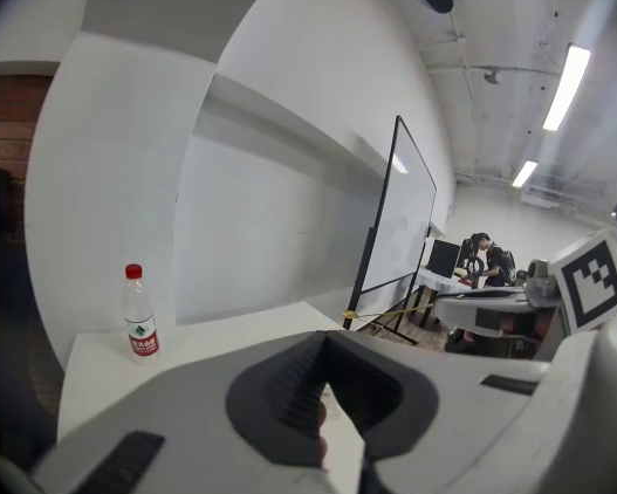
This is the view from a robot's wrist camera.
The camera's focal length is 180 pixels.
### Depth of the surface at (208, 109) from the viewer in cm?
The camera is 45 cm from the surface at (208, 109).

### how far between the surface at (371, 215) and the surface at (431, 180)
[cm]
Around 68 cm, point to point.

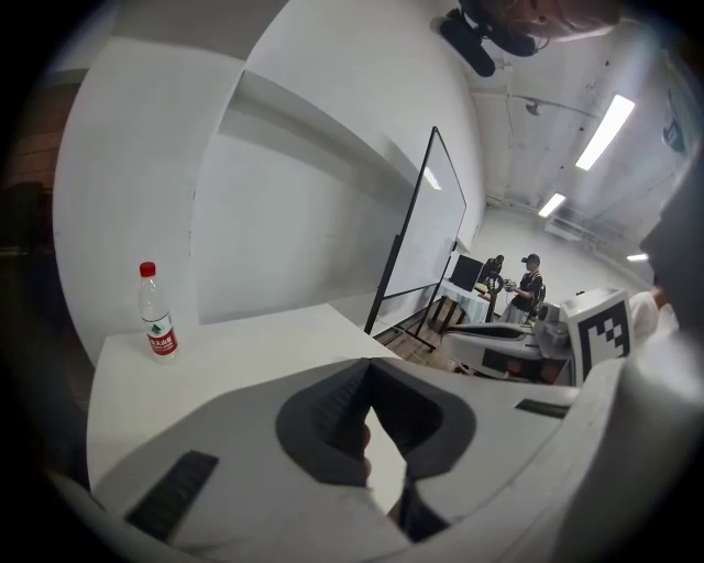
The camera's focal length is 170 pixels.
### Depth of the surface at (404, 210) from the viewer in cm?
The camera is 120 cm from the surface at (404, 210).

### how far between the surface at (405, 307) and the surface at (496, 252)
[cm]
Around 352 cm, point to point.

